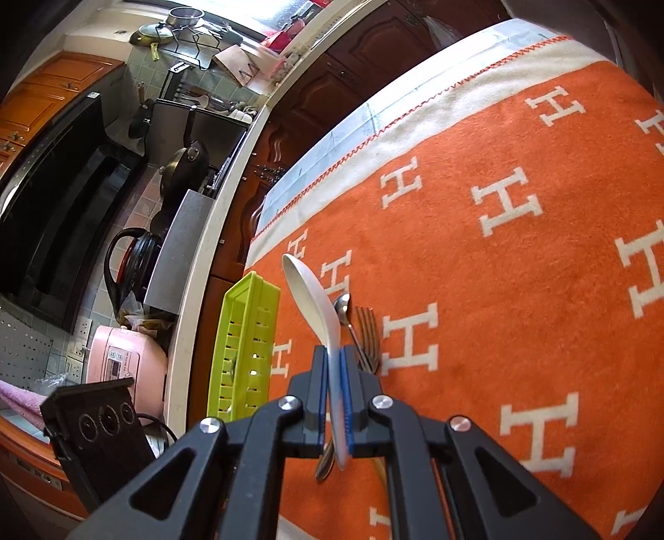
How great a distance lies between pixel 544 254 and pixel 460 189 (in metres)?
0.085

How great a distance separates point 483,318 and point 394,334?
6.7 centimetres

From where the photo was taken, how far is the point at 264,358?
0.294 m

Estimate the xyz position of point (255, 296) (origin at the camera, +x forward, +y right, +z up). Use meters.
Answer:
(0.308, -0.097, -0.012)

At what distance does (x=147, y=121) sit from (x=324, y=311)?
120.7 cm

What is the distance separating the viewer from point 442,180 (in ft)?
0.600

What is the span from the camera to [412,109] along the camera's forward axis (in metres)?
0.241

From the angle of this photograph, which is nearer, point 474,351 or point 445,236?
point 474,351

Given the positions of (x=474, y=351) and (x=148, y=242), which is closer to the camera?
(x=474, y=351)

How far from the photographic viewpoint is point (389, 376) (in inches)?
6.63

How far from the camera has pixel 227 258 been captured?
0.578m

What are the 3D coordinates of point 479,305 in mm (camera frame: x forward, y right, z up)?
(135, 88, -11)

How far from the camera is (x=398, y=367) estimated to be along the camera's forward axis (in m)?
0.166

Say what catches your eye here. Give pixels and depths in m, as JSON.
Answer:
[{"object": "pink rice cooker", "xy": [125, 362], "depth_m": 0.390}, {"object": "orange cloth", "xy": [519, 270], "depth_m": 0.119}, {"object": "white spoon", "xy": [311, 299], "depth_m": 0.138}, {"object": "green tray", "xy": [245, 345], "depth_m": 0.280}]

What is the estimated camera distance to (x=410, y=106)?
0.250 metres

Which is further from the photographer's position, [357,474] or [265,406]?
[357,474]

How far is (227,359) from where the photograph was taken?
0.361 m

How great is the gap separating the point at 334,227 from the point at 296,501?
0.994 ft
